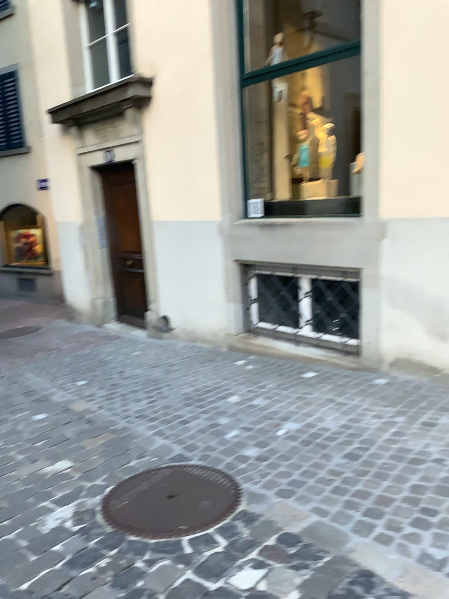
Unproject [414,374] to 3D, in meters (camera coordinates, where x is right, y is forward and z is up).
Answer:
(1.49, 3.90, -0.64)

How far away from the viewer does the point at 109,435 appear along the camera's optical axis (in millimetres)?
3496

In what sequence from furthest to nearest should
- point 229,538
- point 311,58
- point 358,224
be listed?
point 311,58 > point 358,224 > point 229,538

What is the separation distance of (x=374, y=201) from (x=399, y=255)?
1.50ft

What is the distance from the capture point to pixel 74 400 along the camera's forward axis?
4.32 metres

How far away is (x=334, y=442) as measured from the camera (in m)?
3.04

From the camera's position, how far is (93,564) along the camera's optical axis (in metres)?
2.11

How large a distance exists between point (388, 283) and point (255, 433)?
158 cm

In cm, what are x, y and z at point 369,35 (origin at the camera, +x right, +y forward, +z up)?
(108, 367, 190)

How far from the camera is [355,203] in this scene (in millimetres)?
4070

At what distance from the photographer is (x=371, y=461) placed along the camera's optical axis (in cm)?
276

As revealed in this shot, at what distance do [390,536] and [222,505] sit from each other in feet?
2.69

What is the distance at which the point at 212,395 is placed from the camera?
4117mm

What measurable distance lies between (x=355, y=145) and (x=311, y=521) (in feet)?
9.44

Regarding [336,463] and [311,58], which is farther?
[311,58]

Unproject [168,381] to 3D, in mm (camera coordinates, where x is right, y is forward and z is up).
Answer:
(-510, 4605, -818)

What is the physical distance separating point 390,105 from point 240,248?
76.3 inches

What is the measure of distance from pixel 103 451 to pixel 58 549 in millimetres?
1032

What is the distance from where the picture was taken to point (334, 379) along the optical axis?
4.16m

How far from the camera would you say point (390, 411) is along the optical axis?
336cm

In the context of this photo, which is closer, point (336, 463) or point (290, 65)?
point (336, 463)

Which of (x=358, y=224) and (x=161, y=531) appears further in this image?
(x=358, y=224)

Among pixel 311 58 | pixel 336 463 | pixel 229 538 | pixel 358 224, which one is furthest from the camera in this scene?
pixel 311 58
